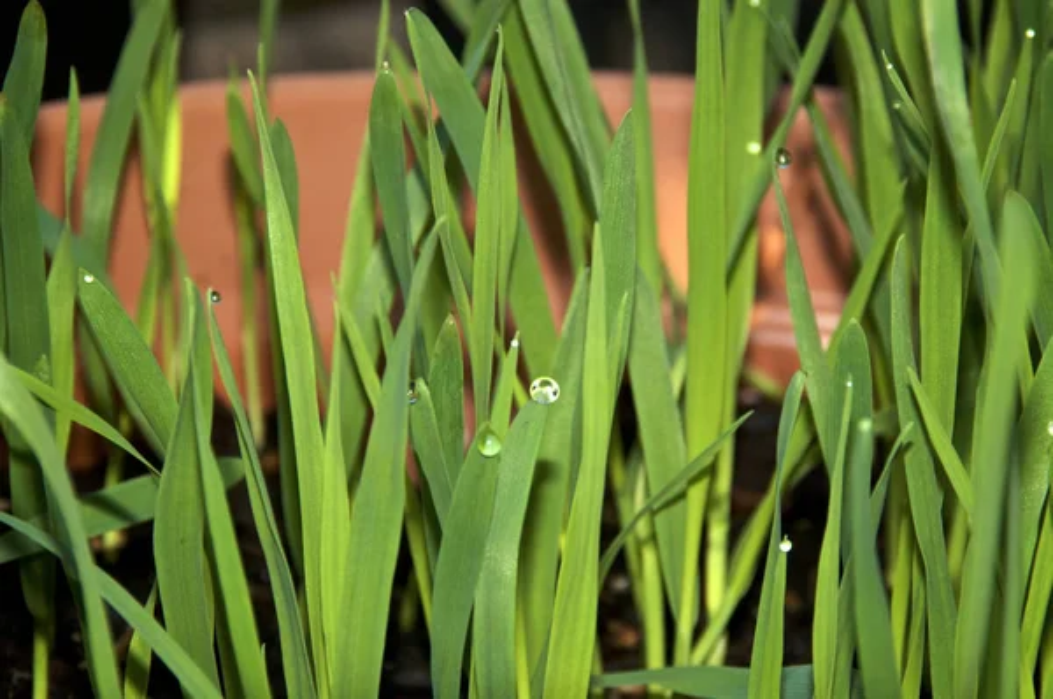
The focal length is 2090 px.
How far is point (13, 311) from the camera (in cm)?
20.2
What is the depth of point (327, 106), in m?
0.301
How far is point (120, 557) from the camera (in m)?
0.250
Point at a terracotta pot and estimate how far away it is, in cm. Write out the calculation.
Position in the image: (329, 192)
Endpoints: (41, 185), (841, 227)
Apparent span = sqrt((841 - 41)**2 + (227 - 185)**2) = 801 px
Real span ~ 11.5 cm
Distance = focal length * real span / apparent span = 2090 * 11.5 / 801 = 30.0 cm
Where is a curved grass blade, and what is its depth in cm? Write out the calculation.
Position in the image: (379, 508)
Endpoints: (355, 694), (429, 237)
Apparent span = sqrt((429 - 355)**2 + (694 - 237)**2) = 463 px
Real span ~ 4.0 cm
Distance = focal length * real span / apparent span = 2090 * 4.0 / 463 = 18.1 cm
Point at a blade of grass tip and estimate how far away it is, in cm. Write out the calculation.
Position in the image: (297, 364)
Endpoints: (250, 74), (318, 654)
Apparent span = sqrt((318 - 250)**2 + (654 - 74)**2) = 584 px
Real span ~ 5.2 cm
Distance = focal length * real span / apparent span = 2090 * 5.2 / 584 = 18.6 cm
